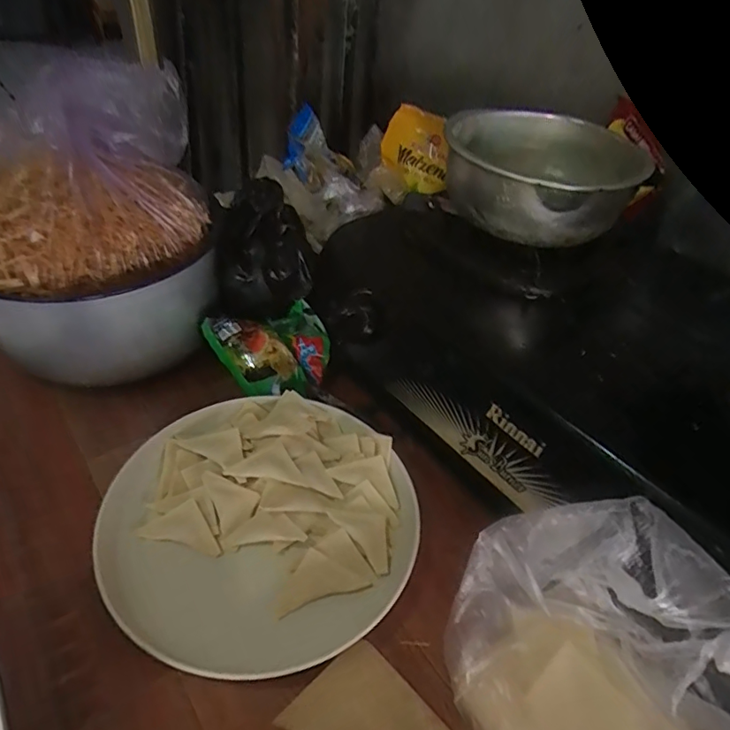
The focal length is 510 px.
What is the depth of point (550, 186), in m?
0.478
